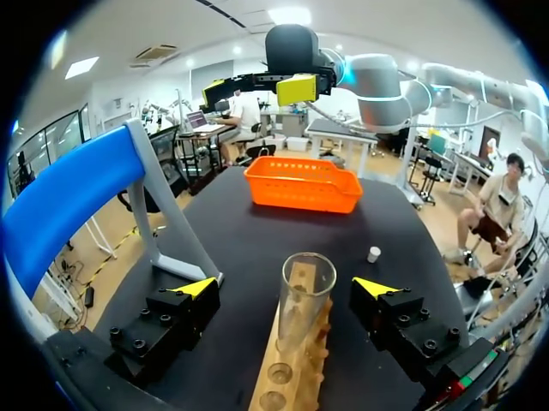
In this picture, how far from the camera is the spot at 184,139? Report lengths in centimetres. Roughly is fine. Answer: I'd estimate 156 centimetres.
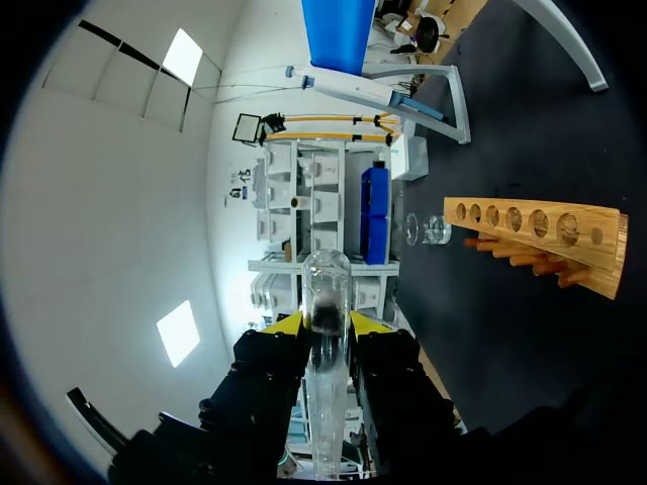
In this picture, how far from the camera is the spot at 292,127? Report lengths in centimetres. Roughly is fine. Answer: I'd estimate 217 centimetres.
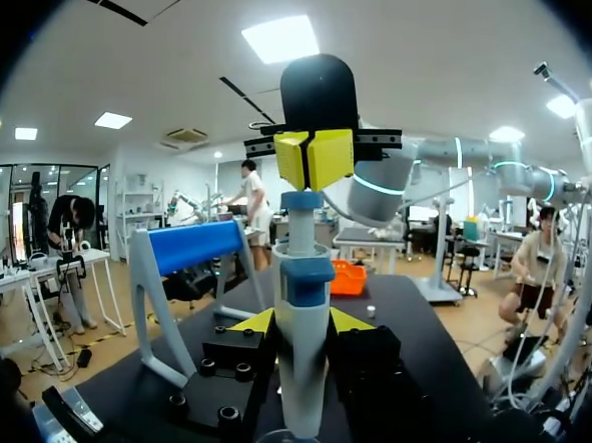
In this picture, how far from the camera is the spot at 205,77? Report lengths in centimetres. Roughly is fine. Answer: I'd estimate 193 centimetres.
